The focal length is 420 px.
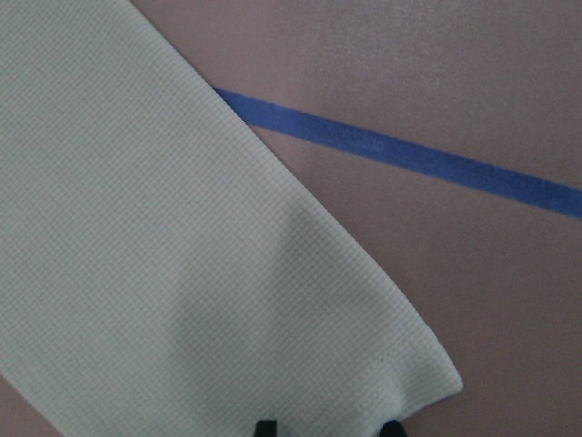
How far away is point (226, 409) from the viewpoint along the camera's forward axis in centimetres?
15.2

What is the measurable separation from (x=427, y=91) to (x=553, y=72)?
0.045 metres

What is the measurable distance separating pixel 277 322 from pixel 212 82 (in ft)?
0.307

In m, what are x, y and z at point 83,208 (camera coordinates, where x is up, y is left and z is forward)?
(0.004, 0.080, 0.161)

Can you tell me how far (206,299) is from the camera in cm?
15.5

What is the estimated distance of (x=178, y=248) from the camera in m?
0.158

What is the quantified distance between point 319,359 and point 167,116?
0.106 metres

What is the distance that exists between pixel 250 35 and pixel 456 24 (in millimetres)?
77

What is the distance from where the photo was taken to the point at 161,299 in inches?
6.18

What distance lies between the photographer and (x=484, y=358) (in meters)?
0.150

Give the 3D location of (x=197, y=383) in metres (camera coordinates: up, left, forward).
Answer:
(-0.061, 0.034, 0.153)

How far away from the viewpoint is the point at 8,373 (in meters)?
0.160

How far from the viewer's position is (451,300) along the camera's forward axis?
0.151m

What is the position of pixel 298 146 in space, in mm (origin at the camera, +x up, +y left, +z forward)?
(27, -2, 157)

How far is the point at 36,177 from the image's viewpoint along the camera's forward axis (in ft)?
0.535

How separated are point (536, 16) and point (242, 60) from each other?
0.361ft

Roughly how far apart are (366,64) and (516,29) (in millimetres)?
56

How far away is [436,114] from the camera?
154mm
